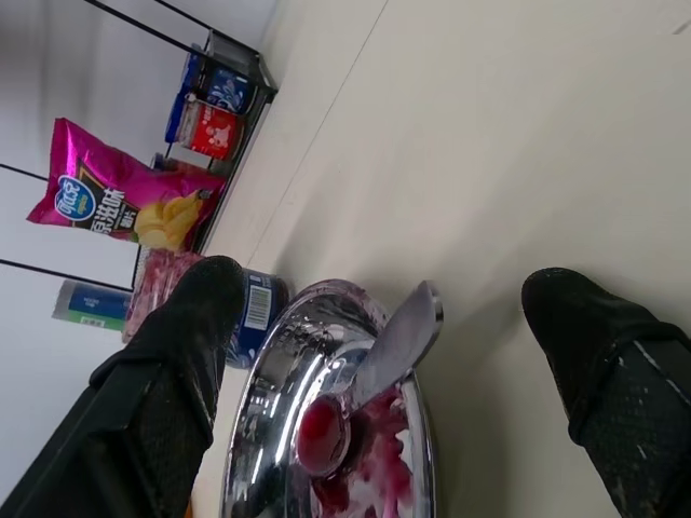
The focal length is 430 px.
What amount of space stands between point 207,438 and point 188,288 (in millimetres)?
28

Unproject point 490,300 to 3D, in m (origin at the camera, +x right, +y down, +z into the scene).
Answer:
(0.041, 0.011, 0.119)

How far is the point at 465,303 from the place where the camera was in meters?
0.13

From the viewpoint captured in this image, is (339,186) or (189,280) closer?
(189,280)

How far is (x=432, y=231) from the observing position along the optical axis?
15.0 cm

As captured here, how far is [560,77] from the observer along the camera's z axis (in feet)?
0.40

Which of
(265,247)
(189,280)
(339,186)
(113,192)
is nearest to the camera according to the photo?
(189,280)

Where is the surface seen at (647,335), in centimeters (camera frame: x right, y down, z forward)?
(4.7, 1.1, 6.5)

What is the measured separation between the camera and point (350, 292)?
0.15m

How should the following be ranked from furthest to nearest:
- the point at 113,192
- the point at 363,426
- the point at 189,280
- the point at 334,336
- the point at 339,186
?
the point at 113,192 > the point at 339,186 > the point at 334,336 > the point at 363,426 > the point at 189,280

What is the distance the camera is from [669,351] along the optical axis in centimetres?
6.2

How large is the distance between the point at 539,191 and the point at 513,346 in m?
0.04

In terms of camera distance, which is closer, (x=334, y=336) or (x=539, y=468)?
(x=539, y=468)

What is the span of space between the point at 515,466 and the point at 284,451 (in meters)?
0.12

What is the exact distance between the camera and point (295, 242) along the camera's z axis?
0.27 m

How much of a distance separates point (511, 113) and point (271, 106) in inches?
13.27

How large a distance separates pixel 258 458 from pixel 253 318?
0.224 ft

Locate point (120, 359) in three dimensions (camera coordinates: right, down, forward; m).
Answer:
(-0.033, 0.015, 0.064)

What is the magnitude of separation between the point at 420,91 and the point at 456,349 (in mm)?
116

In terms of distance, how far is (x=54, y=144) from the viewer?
445mm

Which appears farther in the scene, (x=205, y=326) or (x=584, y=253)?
(x=584, y=253)

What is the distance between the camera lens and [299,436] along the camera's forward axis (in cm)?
18.1

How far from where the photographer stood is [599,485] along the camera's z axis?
8.2 centimetres
